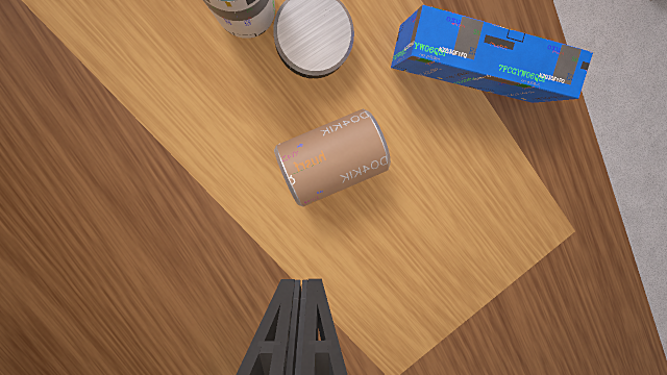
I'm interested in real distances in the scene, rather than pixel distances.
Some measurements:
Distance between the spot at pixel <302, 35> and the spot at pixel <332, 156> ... 5.1 inches
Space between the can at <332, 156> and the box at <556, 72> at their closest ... 2.5 inches
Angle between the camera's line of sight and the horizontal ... 77°
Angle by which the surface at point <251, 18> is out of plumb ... 0°
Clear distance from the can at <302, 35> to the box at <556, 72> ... 2.1 inches
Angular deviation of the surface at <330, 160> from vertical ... 85°
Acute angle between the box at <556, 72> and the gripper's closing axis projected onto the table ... 12°
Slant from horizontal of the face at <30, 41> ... 0°
